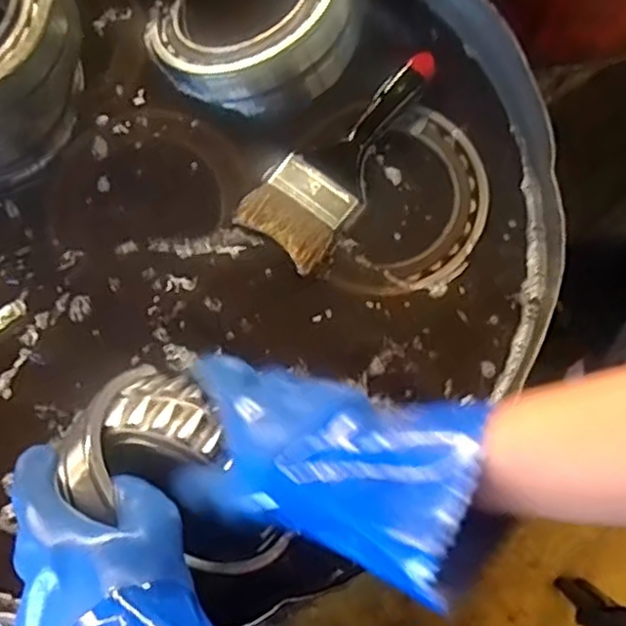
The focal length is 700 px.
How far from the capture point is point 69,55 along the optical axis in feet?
1.749

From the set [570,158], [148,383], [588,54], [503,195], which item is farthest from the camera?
[570,158]

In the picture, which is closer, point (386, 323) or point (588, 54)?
point (386, 323)

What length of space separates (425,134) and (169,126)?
206 millimetres

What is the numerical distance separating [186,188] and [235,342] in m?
0.133

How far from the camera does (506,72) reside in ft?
1.756

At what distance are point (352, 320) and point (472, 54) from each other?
0.248 meters

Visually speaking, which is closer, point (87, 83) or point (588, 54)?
point (87, 83)

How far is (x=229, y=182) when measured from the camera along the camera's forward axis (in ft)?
1.824

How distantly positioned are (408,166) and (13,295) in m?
0.320

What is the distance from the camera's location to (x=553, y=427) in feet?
1.031

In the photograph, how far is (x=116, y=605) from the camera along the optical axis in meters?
0.361

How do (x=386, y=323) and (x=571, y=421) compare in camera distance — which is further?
(x=386, y=323)

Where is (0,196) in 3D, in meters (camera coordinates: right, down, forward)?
(-0.244, -0.091, 0.548)

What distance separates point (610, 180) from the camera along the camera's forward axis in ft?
2.930

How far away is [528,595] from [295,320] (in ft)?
1.503

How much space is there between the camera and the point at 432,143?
0.559 meters

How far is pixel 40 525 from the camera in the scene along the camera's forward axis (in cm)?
39.8

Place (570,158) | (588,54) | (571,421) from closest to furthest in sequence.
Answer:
(571,421), (588,54), (570,158)

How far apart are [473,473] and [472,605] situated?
0.503 m

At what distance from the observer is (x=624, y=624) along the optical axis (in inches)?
23.68

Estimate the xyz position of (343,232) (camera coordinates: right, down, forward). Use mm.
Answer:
(23, -61, 534)

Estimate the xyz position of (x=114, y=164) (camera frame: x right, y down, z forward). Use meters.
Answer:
(-0.156, -0.117, 0.554)
